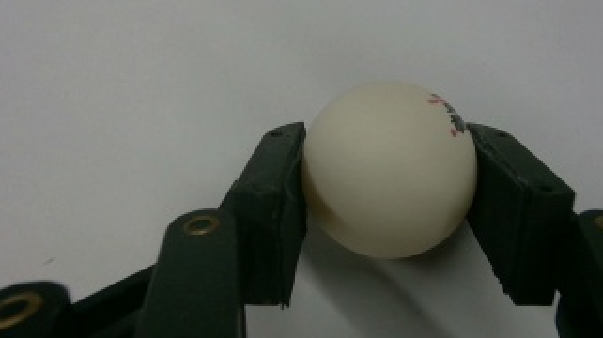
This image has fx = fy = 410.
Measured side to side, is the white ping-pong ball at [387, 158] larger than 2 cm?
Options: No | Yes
Yes
